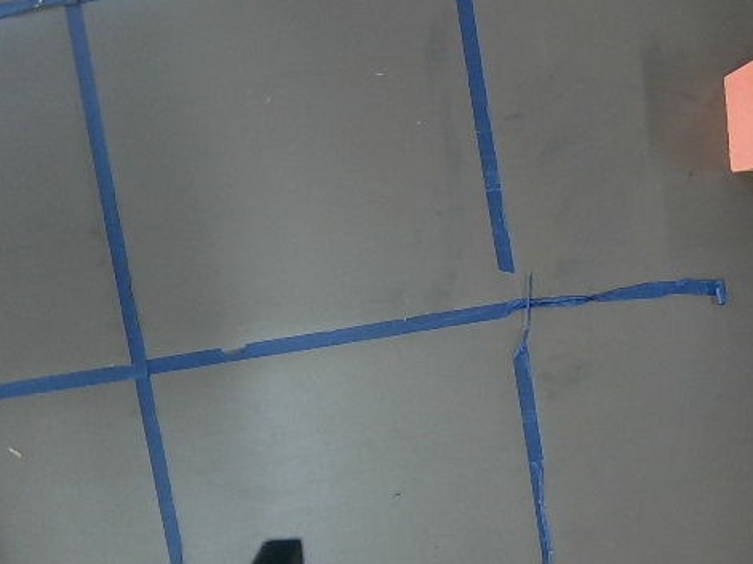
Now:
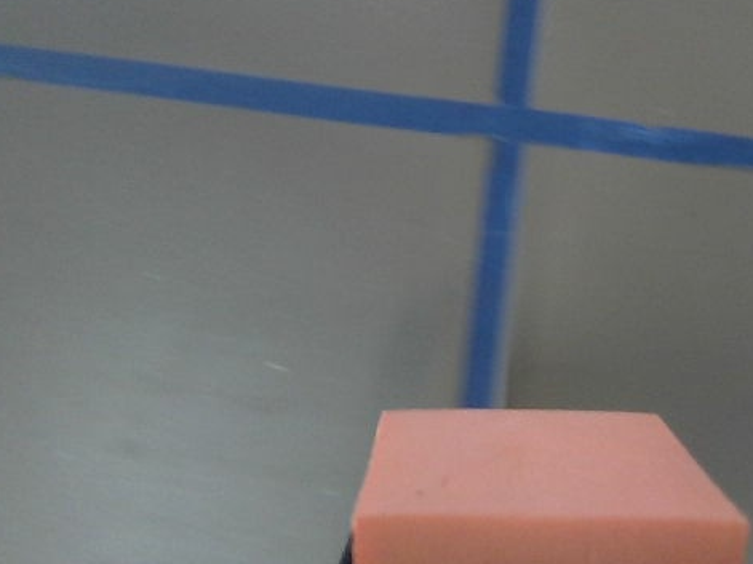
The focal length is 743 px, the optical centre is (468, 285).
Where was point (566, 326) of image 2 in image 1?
[503, 15]
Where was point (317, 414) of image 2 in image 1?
[403, 92]
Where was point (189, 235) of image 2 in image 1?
[318, 28]
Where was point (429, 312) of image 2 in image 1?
[439, 28]
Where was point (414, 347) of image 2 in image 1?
[438, 47]
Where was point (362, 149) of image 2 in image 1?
out of view
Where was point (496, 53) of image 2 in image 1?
out of view
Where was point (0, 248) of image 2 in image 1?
[229, 63]
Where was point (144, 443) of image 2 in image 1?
[328, 132]
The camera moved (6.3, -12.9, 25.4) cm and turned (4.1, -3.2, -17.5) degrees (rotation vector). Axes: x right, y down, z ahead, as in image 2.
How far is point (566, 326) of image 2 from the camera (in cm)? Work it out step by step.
In image 1: (503, 15)
Lens distortion: small
Corrected for the turn = (503, 15) rotated by (-4.1, 3.2, 17.5) degrees = (613, 100)
Shift in y = 100 - 326 = -226 px
Pixels from centre = 100 - 285 = -185 px
Depth = (focal length × move down - pixels from centre × move ahead) / shift = (743 × (-12.9) - (-185) × 25.4) / (-226) = (-9584.7 - (-4699)) / (-226) = -4885.7 / (-226) = 21.6 cm
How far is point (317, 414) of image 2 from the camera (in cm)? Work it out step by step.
In image 1: (403, 92)
Lens distortion: small
Corrected for the turn = (403, 92) rotated by (-4.1, 3.2, 17.5) degrees = (497, 143)
Shift in y = 143 - 414 = -271 px
Pixels from centre = 143 - 285 = -142 px
Depth = (focal length × move down - pixels from centre × move ahead) / shift = (743 × (-12.9) - (-142) × 25.4) / (-271) = (-9584.7 - (-3606.8)) / (-271) = -5977.9 / (-271) = 22.1 cm
